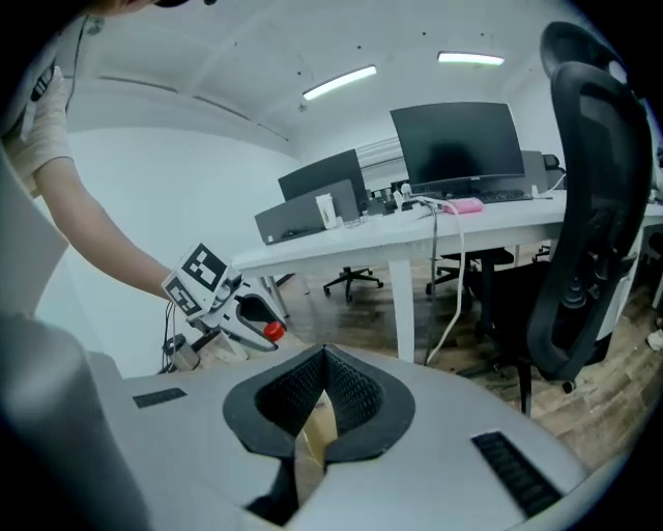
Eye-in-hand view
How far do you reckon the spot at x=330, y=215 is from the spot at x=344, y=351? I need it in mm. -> 805
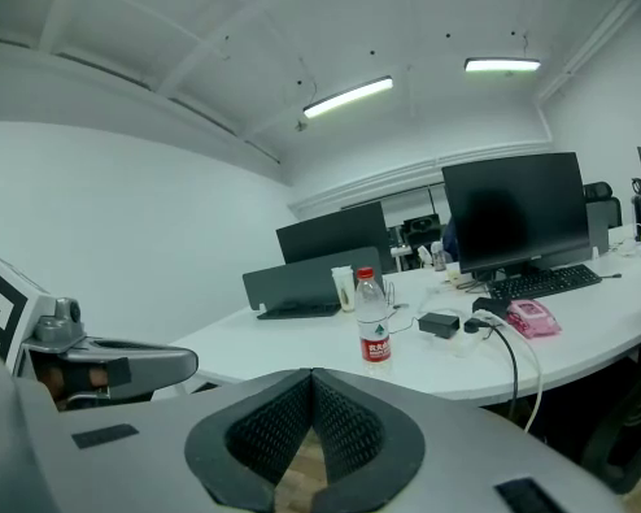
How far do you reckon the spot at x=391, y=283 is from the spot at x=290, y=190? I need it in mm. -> 3287
